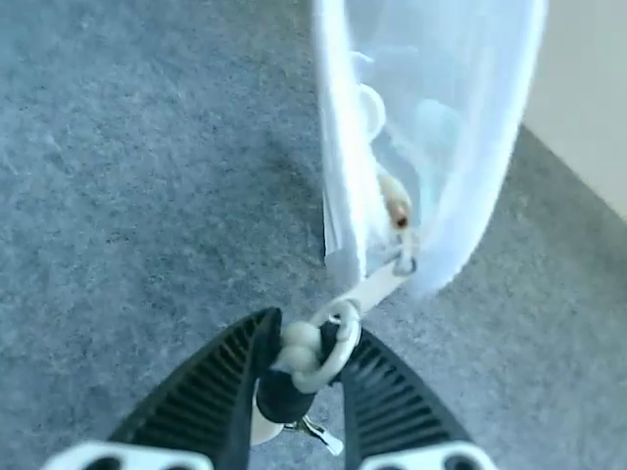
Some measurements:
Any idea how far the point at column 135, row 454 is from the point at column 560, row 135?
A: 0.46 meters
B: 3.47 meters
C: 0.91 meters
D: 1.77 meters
A
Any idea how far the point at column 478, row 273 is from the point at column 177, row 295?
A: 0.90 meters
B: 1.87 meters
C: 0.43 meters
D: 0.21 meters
D
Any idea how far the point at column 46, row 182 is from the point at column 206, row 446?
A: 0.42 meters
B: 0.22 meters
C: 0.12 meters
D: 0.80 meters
B
